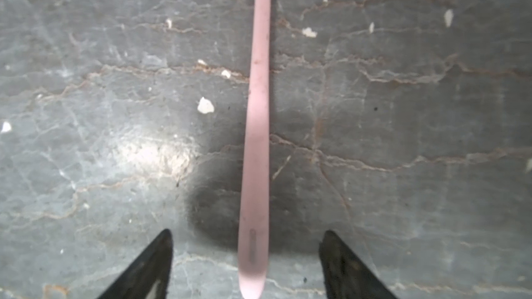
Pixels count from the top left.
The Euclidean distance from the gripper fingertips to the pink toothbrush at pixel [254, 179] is 25 millimetres.
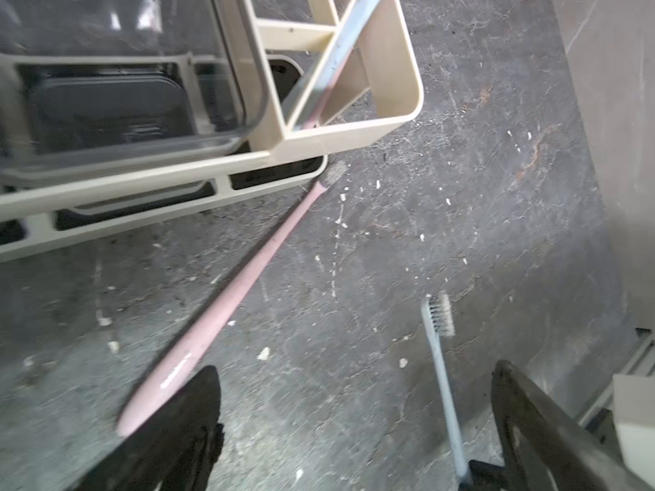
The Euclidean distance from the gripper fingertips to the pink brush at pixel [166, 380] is 125 millimetres.
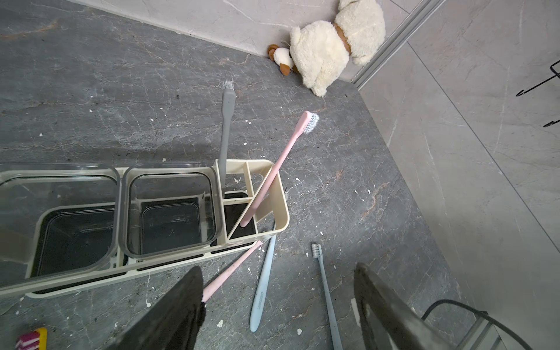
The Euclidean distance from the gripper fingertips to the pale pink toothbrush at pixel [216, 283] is 197 millimetres.
